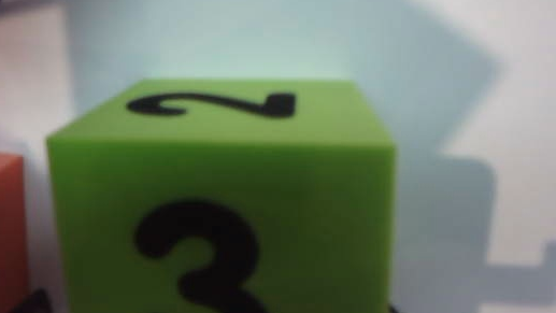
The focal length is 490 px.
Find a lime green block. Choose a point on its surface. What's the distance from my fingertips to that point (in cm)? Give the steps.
Where the fingertips would meet: pixel (207, 311), depth ≈ 9.5 cm
Lime green block: pixel (223, 205), depth ≈ 6.9 cm
Ahead = object depth − fingertip depth = 6.9 − 9.5 = -2.6 cm
Right of the fingertips ≈ 0.5 cm
Down from the fingertips ≈ -2.5 cm
Straight-line distance = √(ahead² + right² + down²) = √((-2.6)² + 0.5² + (-2.5)²) = 3.6 cm
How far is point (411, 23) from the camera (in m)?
0.111
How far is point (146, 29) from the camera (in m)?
0.115
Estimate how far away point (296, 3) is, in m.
0.112
